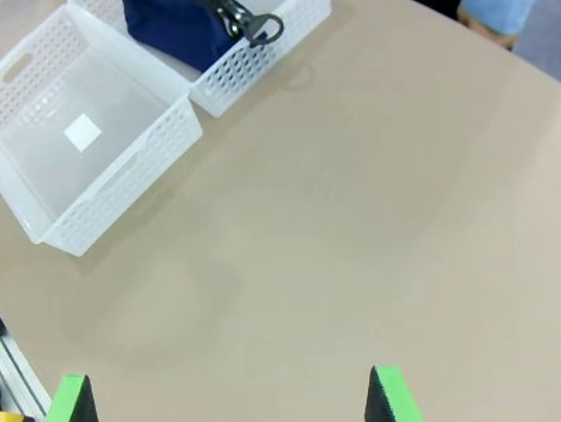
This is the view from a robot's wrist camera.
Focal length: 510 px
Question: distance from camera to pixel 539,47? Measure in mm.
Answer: 1554 mm.

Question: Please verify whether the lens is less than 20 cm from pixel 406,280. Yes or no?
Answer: No.

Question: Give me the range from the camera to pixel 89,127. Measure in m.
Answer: 0.593 m.

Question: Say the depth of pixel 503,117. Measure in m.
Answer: 0.474 m.

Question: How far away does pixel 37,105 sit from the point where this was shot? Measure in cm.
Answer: 63.8 cm.

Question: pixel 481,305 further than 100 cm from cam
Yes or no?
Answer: No.

